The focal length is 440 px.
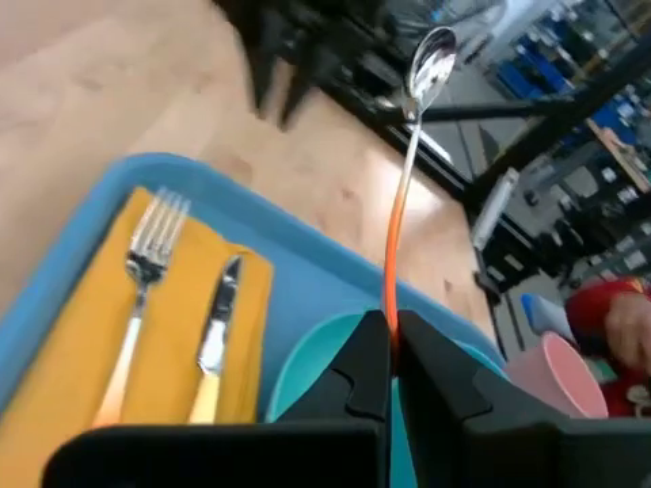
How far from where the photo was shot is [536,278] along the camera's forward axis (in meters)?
0.890

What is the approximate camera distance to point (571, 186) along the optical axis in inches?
174.90

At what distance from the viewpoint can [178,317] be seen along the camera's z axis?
0.912ft

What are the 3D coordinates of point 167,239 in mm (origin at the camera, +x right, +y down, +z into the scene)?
(-107, -3, 304)

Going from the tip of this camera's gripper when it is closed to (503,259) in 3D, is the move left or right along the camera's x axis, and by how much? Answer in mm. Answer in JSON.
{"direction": "right", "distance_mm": 333}

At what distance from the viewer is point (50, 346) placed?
0.222 meters

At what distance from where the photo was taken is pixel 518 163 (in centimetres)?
72.4

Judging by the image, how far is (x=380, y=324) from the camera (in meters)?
0.095

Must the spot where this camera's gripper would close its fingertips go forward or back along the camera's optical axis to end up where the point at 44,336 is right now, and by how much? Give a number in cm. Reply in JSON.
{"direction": "forward", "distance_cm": 11.8}

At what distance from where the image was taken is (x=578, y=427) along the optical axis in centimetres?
3.4

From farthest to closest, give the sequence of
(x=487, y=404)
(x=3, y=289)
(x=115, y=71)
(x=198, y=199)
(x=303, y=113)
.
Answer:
(x=303, y=113) > (x=115, y=71) > (x=198, y=199) > (x=3, y=289) > (x=487, y=404)

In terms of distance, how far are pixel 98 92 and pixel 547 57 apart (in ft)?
18.333

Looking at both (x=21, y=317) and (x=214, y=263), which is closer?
(x=21, y=317)

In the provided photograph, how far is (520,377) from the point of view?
36.8cm

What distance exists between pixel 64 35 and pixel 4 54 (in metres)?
0.065

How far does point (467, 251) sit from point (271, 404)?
19.63 inches

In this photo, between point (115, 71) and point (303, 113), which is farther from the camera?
point (303, 113)

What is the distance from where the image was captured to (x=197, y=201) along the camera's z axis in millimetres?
358

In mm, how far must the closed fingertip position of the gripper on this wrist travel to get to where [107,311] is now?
198

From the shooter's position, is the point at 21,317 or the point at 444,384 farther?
the point at 21,317

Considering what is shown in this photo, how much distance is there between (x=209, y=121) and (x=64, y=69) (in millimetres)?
126

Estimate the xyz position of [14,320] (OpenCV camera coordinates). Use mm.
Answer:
(-142, 35, 206)

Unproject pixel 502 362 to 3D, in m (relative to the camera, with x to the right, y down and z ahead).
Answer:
(0.204, 0.137, 0.494)

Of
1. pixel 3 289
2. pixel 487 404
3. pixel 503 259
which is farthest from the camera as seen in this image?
pixel 503 259

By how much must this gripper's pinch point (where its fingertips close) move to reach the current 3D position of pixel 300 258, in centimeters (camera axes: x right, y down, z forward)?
(-3.7, -0.7, 29.2)

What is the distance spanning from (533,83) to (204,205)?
5.585 meters

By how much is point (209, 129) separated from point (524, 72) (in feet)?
18.031
